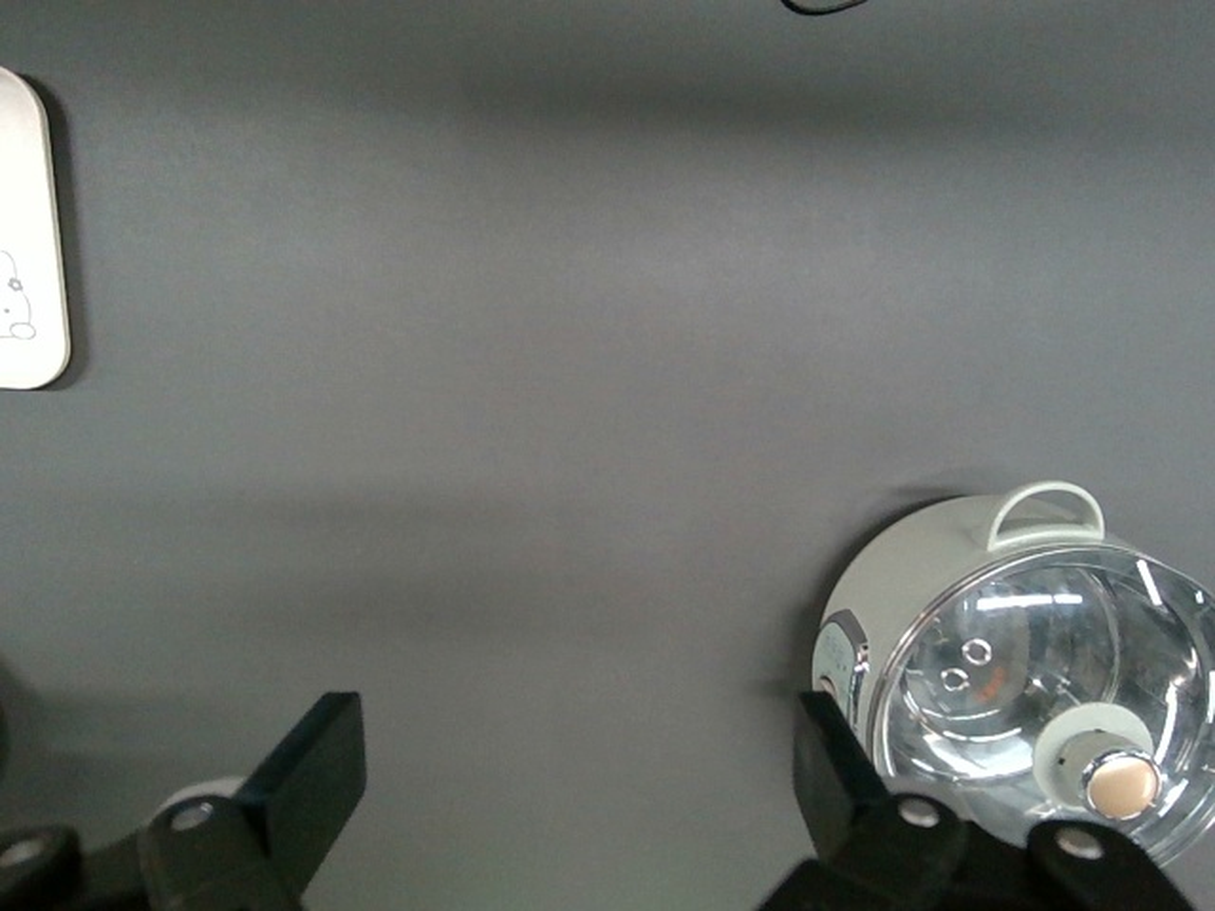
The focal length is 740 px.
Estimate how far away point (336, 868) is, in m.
0.62
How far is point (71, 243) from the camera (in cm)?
52.0
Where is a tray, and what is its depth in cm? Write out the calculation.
Pixel: (27, 228)
Edge pixels: (36, 92), (36, 390)
Size in pixels = 390 - 92 = 298 px
Actual size ≈ 20.5 cm
Distance from the camera = focal length * actual size / size in pixels = 740 * 20.5 / 298 = 50.9 cm
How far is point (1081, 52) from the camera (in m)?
0.49
